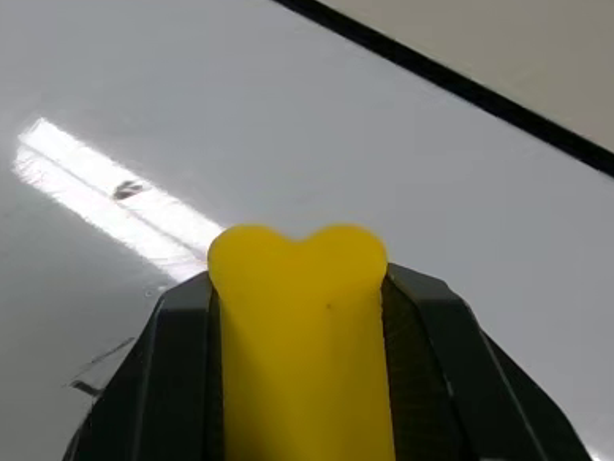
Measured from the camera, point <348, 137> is 135 millimeters away.
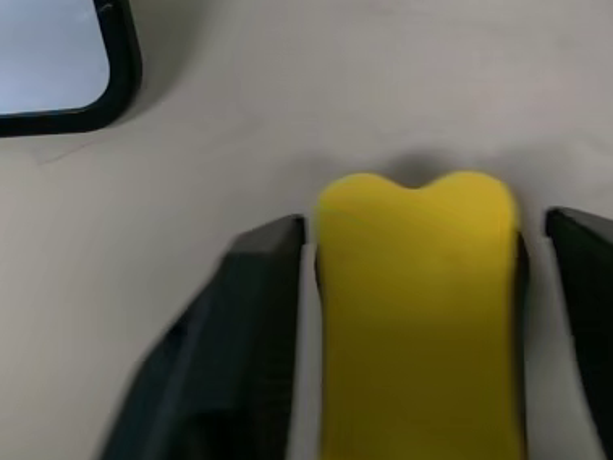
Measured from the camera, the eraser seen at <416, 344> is 93 millimeters away.
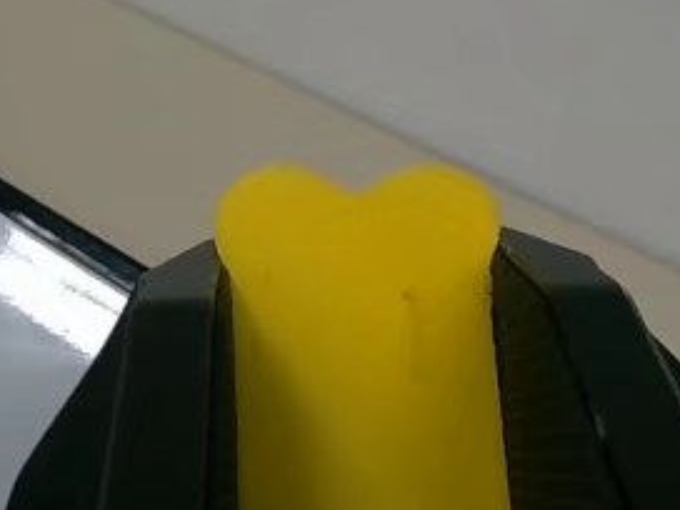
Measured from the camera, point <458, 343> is 90 millimeters away.
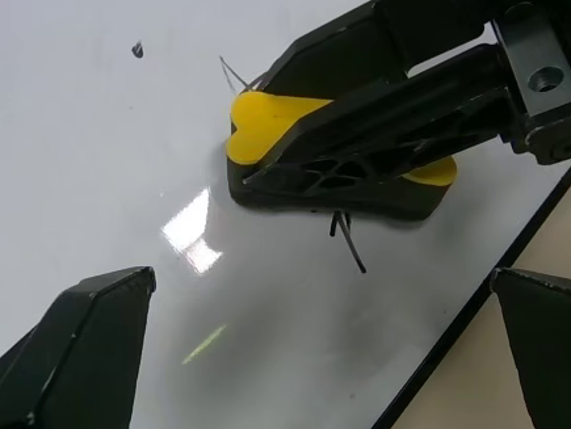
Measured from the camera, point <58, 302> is 77 millimeters away.
